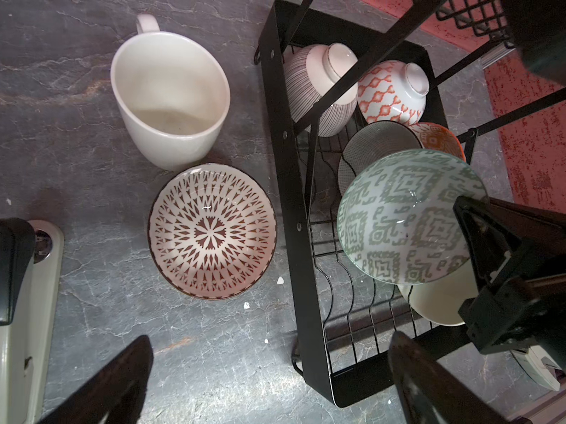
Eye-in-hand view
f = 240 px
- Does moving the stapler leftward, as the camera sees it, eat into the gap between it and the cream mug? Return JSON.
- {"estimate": "no"}
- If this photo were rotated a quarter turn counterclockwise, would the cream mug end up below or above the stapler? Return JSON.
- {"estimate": "above"}
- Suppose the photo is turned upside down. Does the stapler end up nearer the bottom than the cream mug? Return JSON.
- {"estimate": "no"}
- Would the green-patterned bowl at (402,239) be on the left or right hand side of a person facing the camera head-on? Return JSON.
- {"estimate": "left"}
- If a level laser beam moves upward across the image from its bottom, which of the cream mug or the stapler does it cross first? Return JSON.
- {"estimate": "the stapler"}
